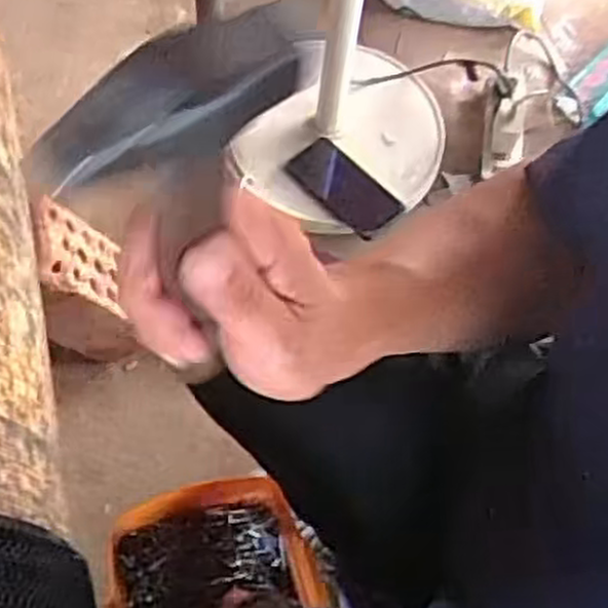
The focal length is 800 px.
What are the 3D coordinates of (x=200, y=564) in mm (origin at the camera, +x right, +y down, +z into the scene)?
(-64, 160, 502)

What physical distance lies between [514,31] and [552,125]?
183 mm

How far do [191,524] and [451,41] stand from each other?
0.98m

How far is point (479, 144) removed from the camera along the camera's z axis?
1.18m

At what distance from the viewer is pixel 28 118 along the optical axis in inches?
44.61

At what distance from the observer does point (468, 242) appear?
438 mm

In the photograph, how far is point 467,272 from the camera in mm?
432

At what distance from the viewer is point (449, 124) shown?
120.2 cm

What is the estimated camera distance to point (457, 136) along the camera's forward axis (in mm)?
1185

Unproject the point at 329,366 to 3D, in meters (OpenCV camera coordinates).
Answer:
(0.011, 0.028, 0.367)

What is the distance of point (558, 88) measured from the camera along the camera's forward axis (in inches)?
46.88

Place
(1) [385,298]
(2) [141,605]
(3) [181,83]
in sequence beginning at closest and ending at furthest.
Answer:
(3) [181,83] → (1) [385,298] → (2) [141,605]

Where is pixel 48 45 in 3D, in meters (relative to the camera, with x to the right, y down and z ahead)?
(-0.396, -0.401, 1.183)

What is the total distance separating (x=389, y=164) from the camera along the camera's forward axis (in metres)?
1.09

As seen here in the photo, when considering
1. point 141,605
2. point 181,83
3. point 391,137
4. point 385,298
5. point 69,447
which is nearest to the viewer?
point 181,83

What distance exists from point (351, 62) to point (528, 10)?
12.44 inches

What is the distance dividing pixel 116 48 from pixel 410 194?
51.0 cm

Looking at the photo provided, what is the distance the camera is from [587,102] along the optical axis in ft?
3.88

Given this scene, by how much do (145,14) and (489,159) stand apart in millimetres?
586

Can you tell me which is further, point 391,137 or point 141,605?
point 391,137

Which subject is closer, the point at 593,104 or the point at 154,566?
the point at 154,566

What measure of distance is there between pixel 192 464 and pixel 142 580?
45.9 cm

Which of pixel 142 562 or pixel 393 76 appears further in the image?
pixel 393 76
